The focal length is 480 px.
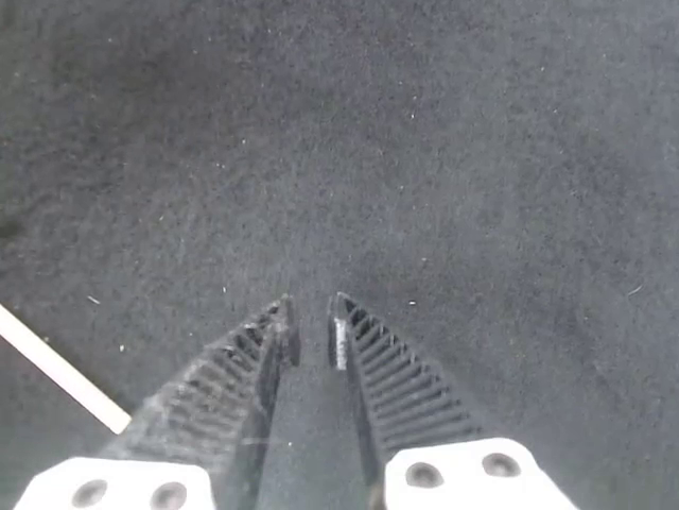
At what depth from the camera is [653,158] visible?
0.178m

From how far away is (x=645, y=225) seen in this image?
17.7 centimetres

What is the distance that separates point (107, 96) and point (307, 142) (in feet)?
0.217

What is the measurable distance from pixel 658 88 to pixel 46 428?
242 mm

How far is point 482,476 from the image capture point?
0.075 metres

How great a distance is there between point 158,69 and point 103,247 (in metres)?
0.061

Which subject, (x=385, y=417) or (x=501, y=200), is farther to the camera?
(x=501, y=200)

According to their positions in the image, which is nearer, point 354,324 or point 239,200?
point 354,324

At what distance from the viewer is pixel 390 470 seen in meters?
0.076

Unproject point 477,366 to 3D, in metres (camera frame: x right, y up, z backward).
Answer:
(0.051, -0.041, -0.169)

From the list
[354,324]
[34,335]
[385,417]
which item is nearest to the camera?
[385,417]

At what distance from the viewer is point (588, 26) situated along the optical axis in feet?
0.580

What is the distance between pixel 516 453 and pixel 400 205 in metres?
0.102

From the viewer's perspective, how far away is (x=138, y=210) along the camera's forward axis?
15.7 cm

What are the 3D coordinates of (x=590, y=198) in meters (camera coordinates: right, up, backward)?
(0.093, 0.018, -0.175)

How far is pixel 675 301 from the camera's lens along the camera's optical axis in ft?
0.582

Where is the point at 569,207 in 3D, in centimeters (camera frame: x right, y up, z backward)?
(8.5, 1.5, -17.4)

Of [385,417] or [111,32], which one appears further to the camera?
[111,32]

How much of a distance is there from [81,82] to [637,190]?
0.645ft

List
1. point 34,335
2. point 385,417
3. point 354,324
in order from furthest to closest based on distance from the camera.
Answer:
1. point 34,335
2. point 354,324
3. point 385,417

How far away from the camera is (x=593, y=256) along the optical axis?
0.175 m

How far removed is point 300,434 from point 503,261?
0.092 metres

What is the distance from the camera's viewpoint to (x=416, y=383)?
0.318 feet
